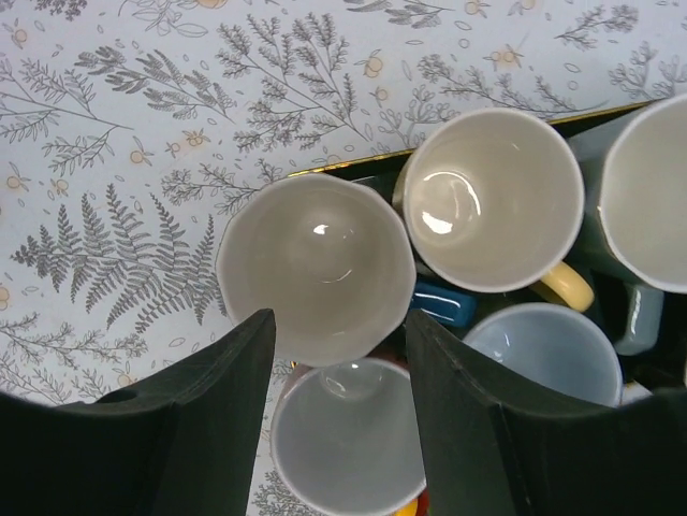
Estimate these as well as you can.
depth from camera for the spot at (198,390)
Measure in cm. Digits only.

7.7

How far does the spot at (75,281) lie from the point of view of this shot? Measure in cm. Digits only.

29.6

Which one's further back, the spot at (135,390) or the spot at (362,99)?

spot at (362,99)

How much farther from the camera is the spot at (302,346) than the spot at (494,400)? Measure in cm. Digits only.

11.4

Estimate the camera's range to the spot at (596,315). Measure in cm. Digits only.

21.2

